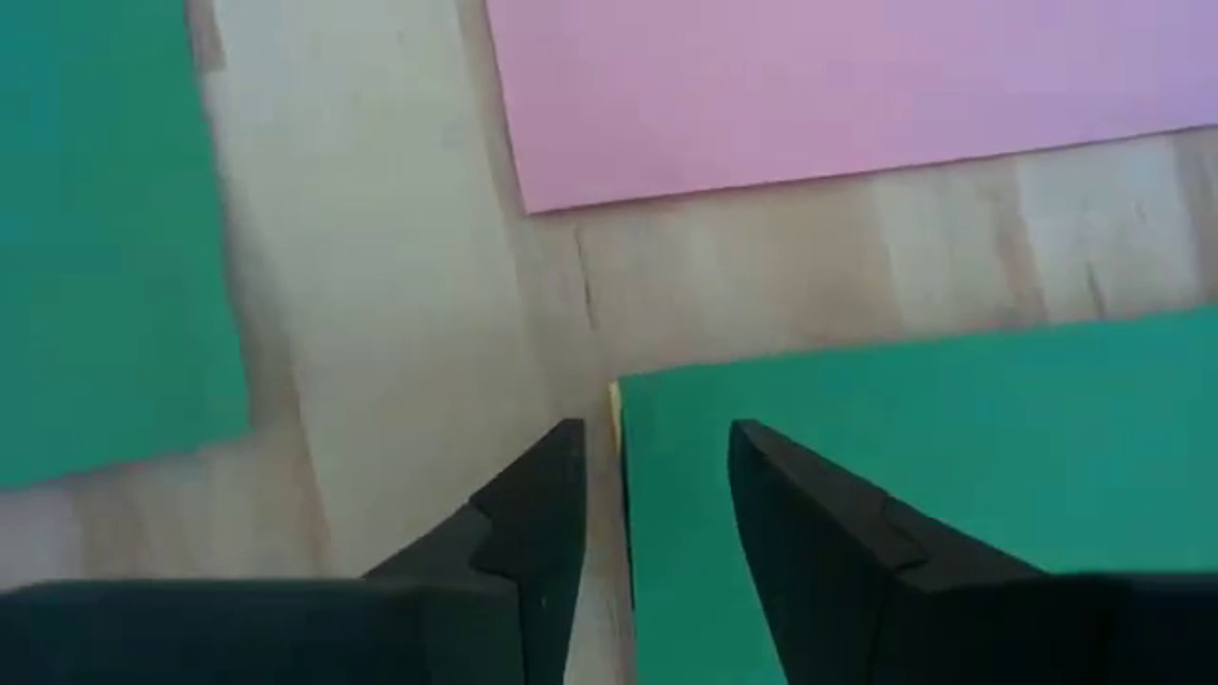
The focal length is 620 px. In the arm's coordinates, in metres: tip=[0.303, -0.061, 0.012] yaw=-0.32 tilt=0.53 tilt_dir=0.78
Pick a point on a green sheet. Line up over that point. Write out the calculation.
Green sheet: pixel (1038, 430)
Where the gripper would land: (638, 445)
Gap right in the picture ≈ 0.101 m
Gap up in the picture ≈ 0.002 m
Picture right, in the arm's axes = (cos(yaw), sin(yaw)) = (cos(-0.32), sin(-0.32)) = (0.949, -0.315)
Picture up, in the arm's axes = (-sin(yaw), cos(yaw)) = (0.315, 0.949)
Move = gap right × picture right + gap up × picture up = 0.101 × (0.949, -0.315) + 0.002 × (0.315, 0.949) = (0.096, -0.030) m
New position = tip + move = (0.303, -0.061) + (0.096, -0.030) = (0.399, -0.091) m
Distance to move = √(0.096² + (-0.030)²) = 0.101 m
Lined up already (within 0.02 m)? 0.101 ≥ 0.02, so no
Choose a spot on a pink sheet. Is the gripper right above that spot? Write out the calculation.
Pink sheet: pixel (678, 96)
Where the gripper would land: (638, 445)
Gap right in the picture ≈ 0.009 m
Gap up in the picture ≈ 0.075 m
Picture right, in the arm's axes = (cos(yaw), sin(yaw)) = (cos(-0.32), sin(-0.32)) = (0.949, -0.315)
Picture up, in the arm's axes = (-sin(yaw), cos(yaw)) = (0.315, 0.949)
Move = gap right × picture right + gap up × picture up = 0.009 × (0.949, -0.315) + 0.075 × (0.315, 0.949) = (0.032, 0.068) m
New position = tip + move = (0.303, -0.061) + (0.032, 0.068) = (0.335, 0.007) m
Distance to move = √(0.032² + 0.068²) = 0.075 m
Lined up (within 0.02 m)? 0.075 ≥ 0.02, so no
